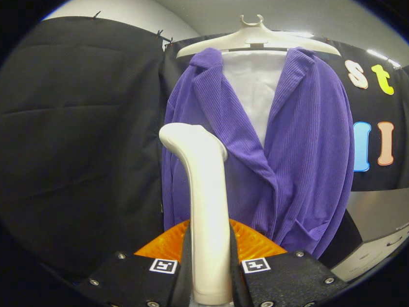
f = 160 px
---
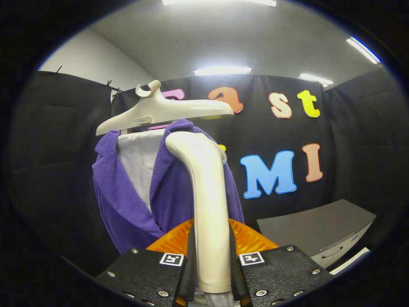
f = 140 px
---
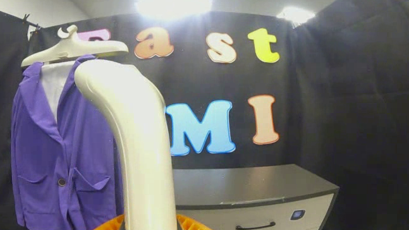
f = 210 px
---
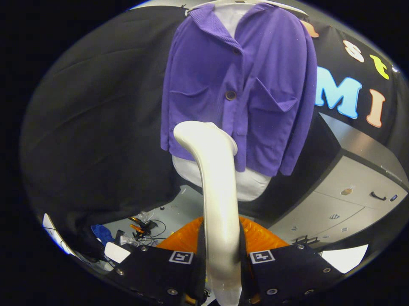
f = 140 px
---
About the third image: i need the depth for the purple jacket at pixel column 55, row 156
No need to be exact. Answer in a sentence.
From the lens, the purple jacket at pixel column 55, row 156 is about 421 millimeters away.
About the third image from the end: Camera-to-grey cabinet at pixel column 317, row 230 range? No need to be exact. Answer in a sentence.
The depth of the grey cabinet at pixel column 317, row 230 is 292 millimeters.
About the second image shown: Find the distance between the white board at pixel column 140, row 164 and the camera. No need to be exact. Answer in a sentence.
The z-distance from the camera to the white board at pixel column 140, row 164 is 280 millimeters.
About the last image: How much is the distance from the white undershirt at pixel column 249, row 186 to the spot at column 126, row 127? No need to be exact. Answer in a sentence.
The segment joining the white undershirt at pixel column 249, row 186 and the spot at column 126, row 127 has a length of 775 millimeters.
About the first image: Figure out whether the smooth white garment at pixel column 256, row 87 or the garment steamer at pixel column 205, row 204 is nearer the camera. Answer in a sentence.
In the comparison between the garment steamer at pixel column 205, row 204 and the smooth white garment at pixel column 256, row 87, the closer to the camera is the garment steamer.
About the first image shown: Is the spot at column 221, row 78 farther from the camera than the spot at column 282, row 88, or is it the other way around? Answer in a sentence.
Of the spot at column 221, row 78 and the spot at column 282, row 88, the one farther from the camera is the spot at column 221, row 78.
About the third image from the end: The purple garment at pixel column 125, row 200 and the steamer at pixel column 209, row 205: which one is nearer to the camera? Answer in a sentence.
Of the purple garment at pixel column 125, row 200 and the steamer at pixel column 209, row 205, nearest the camera position is the steamer.
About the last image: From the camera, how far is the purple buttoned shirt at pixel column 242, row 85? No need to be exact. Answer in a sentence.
From the lens, the purple buttoned shirt at pixel column 242, row 85 is about 237 millimeters away.
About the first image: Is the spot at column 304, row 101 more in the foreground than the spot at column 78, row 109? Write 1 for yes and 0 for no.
1
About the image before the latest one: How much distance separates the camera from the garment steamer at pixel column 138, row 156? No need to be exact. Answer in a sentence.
The camera is separated from the garment steamer at pixel column 138, row 156 by 113 millimeters.
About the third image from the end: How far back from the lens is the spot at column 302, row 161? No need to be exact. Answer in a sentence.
The distance between the lens and the spot at column 302, row 161 is 756 millimeters.
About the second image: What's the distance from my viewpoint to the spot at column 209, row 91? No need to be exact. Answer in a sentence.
From the lens, the spot at column 209, row 91 is about 851 millimeters away.
